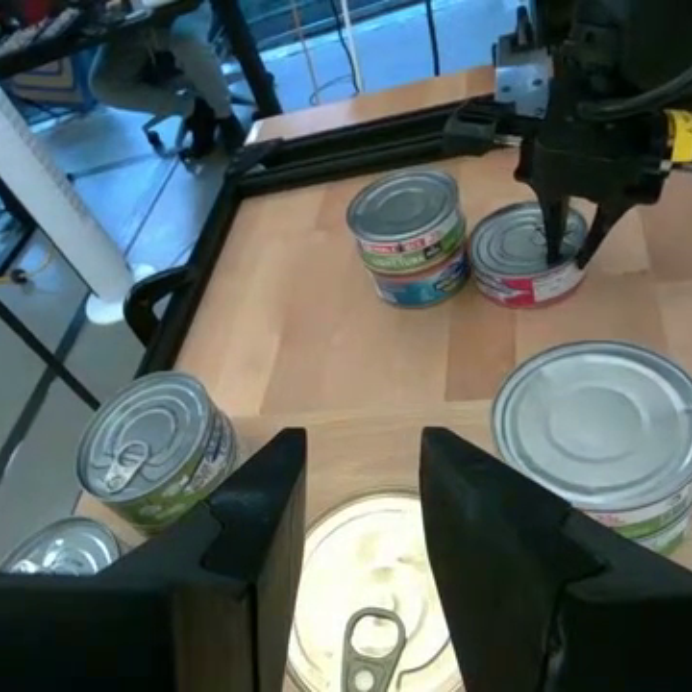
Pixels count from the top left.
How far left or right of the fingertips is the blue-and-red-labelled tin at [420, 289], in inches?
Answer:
right by 2.9 inches
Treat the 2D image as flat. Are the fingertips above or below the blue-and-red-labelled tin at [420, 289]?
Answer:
below
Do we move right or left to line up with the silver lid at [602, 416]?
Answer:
right
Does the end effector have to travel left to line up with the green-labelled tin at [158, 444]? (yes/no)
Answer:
yes
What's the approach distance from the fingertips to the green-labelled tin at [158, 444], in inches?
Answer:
8.2 inches
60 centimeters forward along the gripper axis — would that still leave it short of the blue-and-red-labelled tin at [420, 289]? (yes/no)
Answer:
no
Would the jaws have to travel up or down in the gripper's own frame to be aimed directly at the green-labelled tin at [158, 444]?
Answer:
down
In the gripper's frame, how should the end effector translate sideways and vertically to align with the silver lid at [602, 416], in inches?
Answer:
right by 4.5 inches and down by 2.3 inches
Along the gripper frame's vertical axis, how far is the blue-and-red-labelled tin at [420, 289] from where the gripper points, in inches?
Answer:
down by 2.4 inches
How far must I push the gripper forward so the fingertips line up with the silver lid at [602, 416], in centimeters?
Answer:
14.1 centimeters
